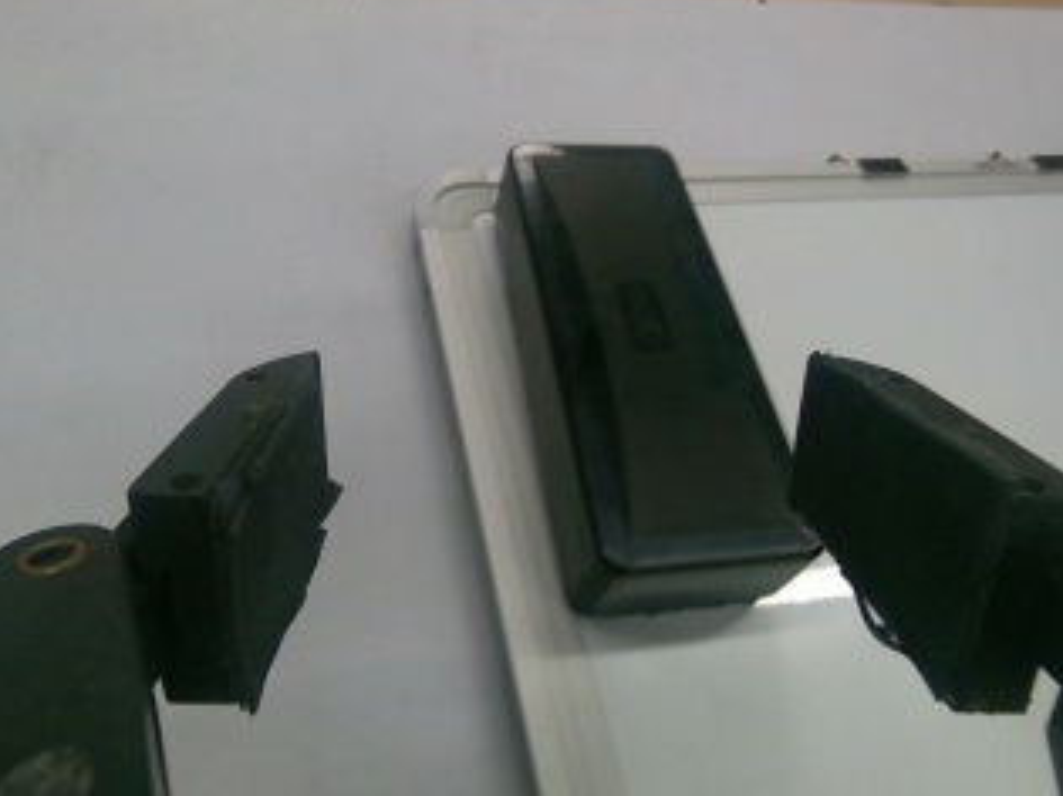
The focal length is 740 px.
The width of the black board eraser at 663,450 is 57 millimetres.
The black board eraser at 663,450 has a depth from the camera of 166 millimetres.
